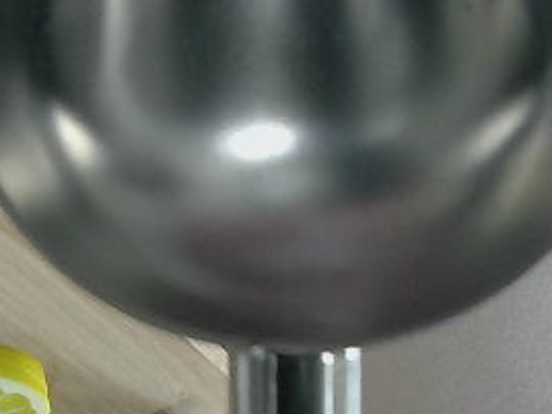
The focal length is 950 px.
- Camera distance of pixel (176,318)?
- 0.10 meters
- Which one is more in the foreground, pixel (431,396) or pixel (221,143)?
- pixel (221,143)
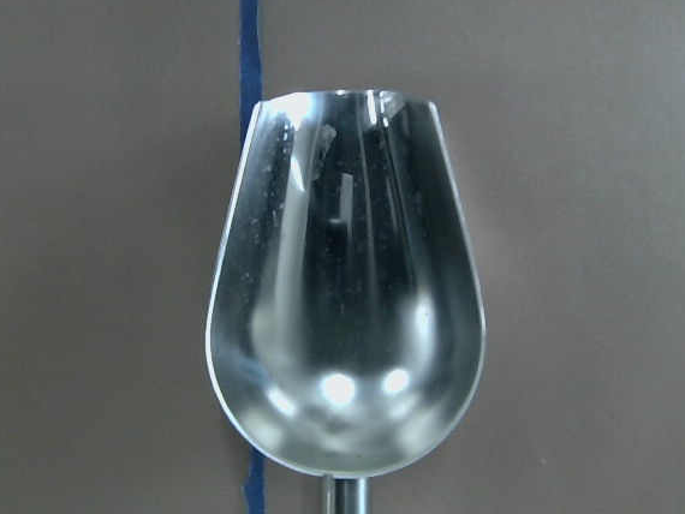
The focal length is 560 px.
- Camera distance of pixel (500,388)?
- 0.24 meters
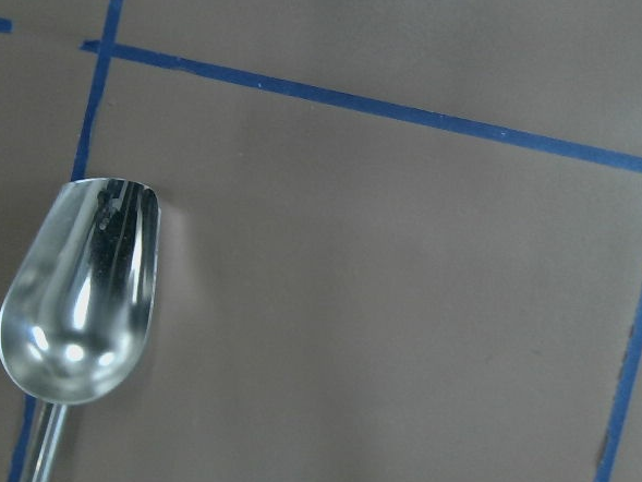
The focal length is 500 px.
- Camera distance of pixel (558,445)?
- 0.35 meters
